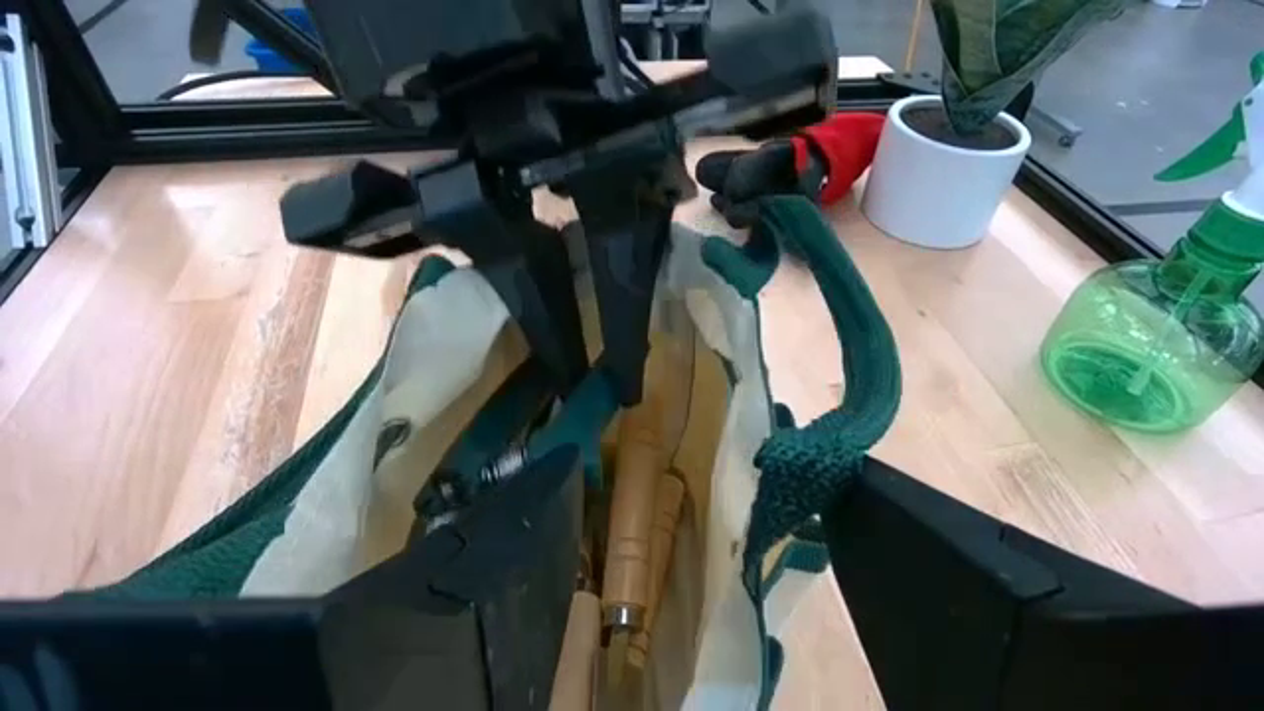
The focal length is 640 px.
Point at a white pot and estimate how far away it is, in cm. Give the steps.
Location: (937, 186)
Endpoints: (877, 154), (1004, 192)
Apparent size = sqrt((1004 - 877)**2 + (192 - 154)**2) = 133 px
True size ~ 8.9 cm
Depth = focal length * true size / apparent size = 640 * 8.9 / 133 = 42.8 cm
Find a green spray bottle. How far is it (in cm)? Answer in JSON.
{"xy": [1152, 348], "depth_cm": 32.2}
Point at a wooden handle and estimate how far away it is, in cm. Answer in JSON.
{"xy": [664, 534], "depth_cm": 14.3}
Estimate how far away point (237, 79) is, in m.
0.595
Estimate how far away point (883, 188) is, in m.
0.463
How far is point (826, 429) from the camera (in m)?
0.099
